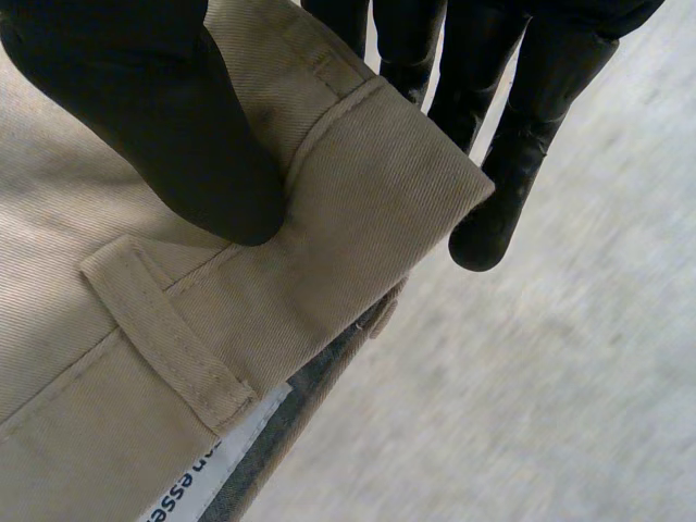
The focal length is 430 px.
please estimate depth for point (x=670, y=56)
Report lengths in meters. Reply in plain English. Point (x=670, y=56) sits about 0.685 meters away.
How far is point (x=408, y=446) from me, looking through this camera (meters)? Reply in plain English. Maybe 0.647 meters.
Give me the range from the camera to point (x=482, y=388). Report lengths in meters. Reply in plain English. 0.640 meters from the camera.
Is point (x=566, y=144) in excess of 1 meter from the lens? no
